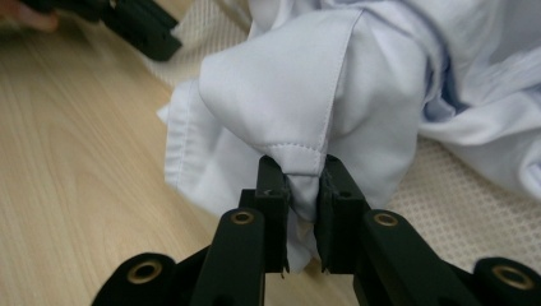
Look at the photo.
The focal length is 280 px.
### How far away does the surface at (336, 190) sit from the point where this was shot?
The camera depth at the surface at (336, 190) is 3.0 in.

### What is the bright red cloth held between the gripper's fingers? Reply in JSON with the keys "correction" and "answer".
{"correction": "The cloth is not bright red; it is pale, close to white.", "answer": "A crumpled piece of fabric with stitched seams"}

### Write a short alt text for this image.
Black gripper fingers holding a fold of pale fabric over a wooden surface.

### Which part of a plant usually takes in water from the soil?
The roots

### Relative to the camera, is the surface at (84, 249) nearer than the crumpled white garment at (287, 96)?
No.

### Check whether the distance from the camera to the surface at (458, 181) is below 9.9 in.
Yes.

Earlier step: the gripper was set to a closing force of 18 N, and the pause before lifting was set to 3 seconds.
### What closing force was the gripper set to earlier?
18 N

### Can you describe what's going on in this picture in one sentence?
A black gripper is pinching a stitched part of a crumpled pale garment, which lies on a light wood surface with a textured cream cloth beneath it.

